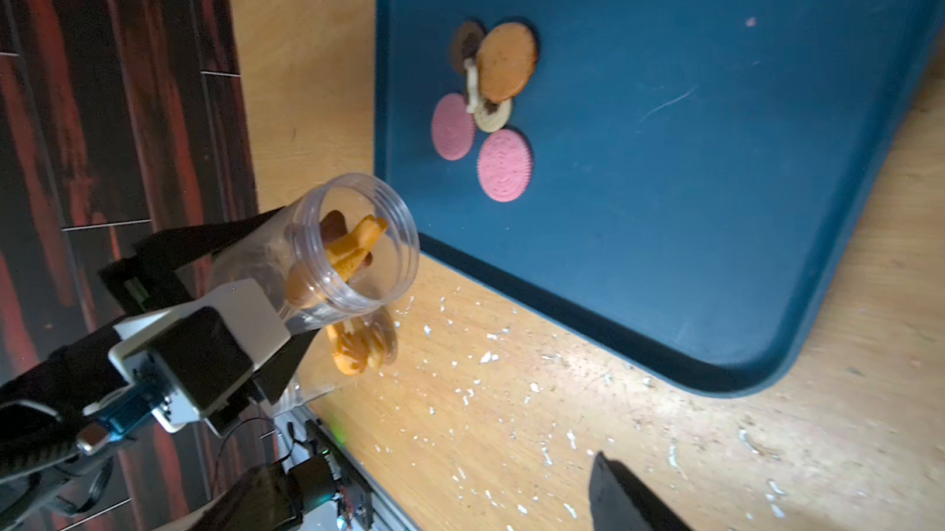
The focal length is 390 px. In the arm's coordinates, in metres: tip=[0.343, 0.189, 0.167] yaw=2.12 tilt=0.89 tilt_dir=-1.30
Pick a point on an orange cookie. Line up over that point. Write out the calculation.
Orange cookie: at (507, 52)
Spot straight below the gripper: (677, 320)
Error right in the image ≈ -0.104 m
Error up in the image ≈ 0.129 m
Image right, in the arm's axes = (cos(yaw), sin(yaw)) = (cos(2.12), sin(2.12)) = (-0.522, 0.853)
Image up, in the arm's axes = (-sin(yaw), cos(yaw)) = (-0.853, -0.522)
Move = error right × image right + error up × image up = -0.104 × (-0.522, 0.853) + 0.129 × (-0.853, -0.522) = (-0.056, -0.156) m
Target = tip + move = (0.343, 0.189) + (-0.056, -0.156) = (0.287, 0.033) m
Distance to move = √((-0.056)² + (-0.156)²) = 0.166 m
Lined up to begin with (within 0.02 m)? 0.166 ≥ 0.02, so no
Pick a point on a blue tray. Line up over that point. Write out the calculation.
Blue tray: at (709, 108)
Spot straight below the gripper: (677, 320)
Error right in the image ≈ 0.001 m
Error up in the image ≈ 0.092 m
Image right, in the arm's axes = (cos(yaw), sin(yaw)) = (cos(2.12), sin(2.12)) = (-0.522, 0.853)
Image up, in the arm's axes = (-sin(yaw), cos(yaw)) = (-0.853, -0.522)
Move = error right × image right + error up × image up = 0.001 × (-0.522, 0.853) + 0.092 × (-0.853, -0.522) = (-0.079, -0.047) m
Target = tip + move = (0.343, 0.189) + (-0.079, -0.047) = (0.264, 0.142) m
Distance to move = √((-0.079)² + (-0.047)²) = 0.092 m
Lined up to begin with (within 0.02 m)? 0.092 ≥ 0.02, so no
